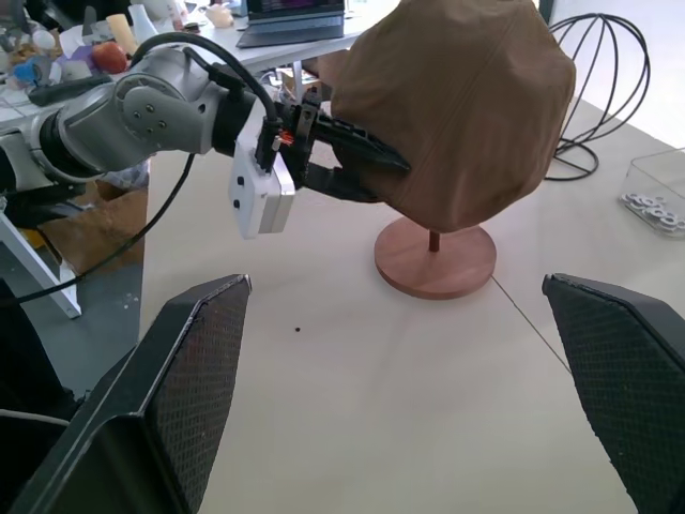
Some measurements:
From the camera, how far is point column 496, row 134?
around 0.320 m
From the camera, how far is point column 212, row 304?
around 0.078 m
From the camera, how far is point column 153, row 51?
around 0.288 m
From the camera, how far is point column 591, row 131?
around 0.685 m
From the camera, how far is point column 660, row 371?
around 0.066 m
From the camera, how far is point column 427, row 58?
around 0.306 m
